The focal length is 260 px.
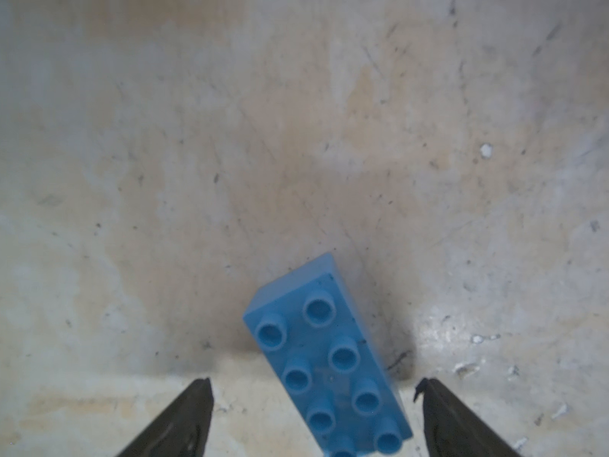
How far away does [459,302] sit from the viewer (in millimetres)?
90

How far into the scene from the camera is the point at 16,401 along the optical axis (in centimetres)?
10.9

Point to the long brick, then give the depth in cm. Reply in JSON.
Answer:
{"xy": [329, 368], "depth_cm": 7.6}

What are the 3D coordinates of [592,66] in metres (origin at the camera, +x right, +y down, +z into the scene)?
(0.083, -0.044, 0.074)

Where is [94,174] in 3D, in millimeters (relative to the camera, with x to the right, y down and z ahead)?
(-72, -17, 89)

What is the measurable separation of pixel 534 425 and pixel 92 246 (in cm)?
18.2

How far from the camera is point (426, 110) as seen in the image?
0.259 ft

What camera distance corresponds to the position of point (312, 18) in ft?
0.250

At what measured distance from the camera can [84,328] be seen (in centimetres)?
10.1

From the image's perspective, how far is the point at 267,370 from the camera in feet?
0.326

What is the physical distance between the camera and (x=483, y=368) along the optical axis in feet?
0.308

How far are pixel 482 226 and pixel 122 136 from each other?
0.401ft

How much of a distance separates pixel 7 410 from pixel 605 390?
9.75 inches

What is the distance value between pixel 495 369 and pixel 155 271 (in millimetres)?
132

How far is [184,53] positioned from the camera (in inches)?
3.15
